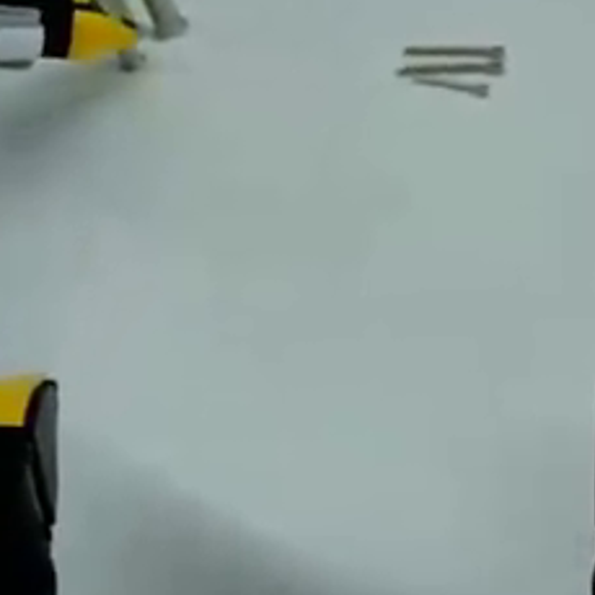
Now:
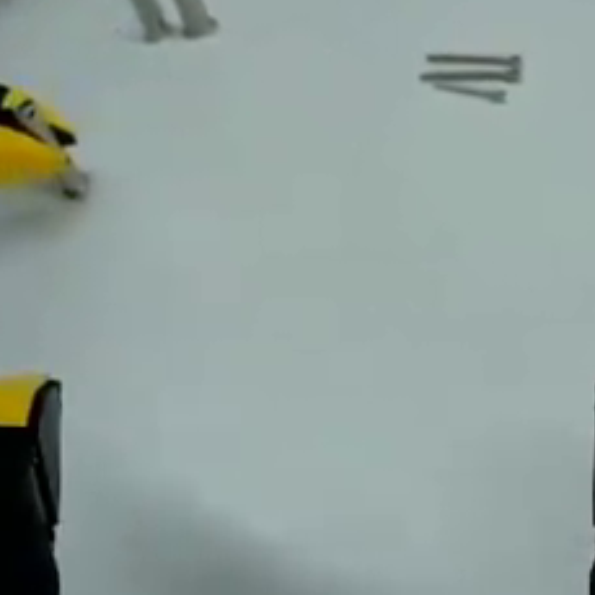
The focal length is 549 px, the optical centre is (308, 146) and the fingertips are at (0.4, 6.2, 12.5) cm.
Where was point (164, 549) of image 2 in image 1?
[162, 554]
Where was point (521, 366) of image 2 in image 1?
[516, 373]
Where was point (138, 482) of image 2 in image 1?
[135, 484]
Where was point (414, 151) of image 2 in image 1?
[395, 150]
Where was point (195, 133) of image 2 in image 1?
[170, 134]
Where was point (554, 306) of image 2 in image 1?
[549, 309]
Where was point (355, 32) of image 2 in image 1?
[331, 27]
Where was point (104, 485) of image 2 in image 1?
[100, 489]
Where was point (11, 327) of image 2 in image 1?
out of view
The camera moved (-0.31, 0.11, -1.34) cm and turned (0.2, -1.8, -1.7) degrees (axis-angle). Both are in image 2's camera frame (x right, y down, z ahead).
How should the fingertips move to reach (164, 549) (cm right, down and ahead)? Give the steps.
In image 1: (162, 554)
Lens distortion: too large to triangulate
Depth by eye: about 13.8 cm
Right of the camera: about -4.7 cm
Down from the camera: about 13.1 cm
From the fingertips = (right, down, depth) - fingertips = (-4.7, 13.1, 13.8) - (0.4, 6.2, 12.5) = (-5.1, 6.9, 1.3) cm
Between the fingers? no
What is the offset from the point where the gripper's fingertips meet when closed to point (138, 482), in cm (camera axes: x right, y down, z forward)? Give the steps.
In image 1: (135, 484)
Lens distortion: too large to triangulate
Depth by eye: about 15.8 cm
Right of the camera: about -5.9 cm
Down from the camera: about 11.6 cm
From the fingertips = (right, down, depth) - fingertips = (-5.9, 11.6, 15.8) - (0.4, 6.2, 12.5) = (-6.3, 5.4, 3.3) cm
Between the fingers? no
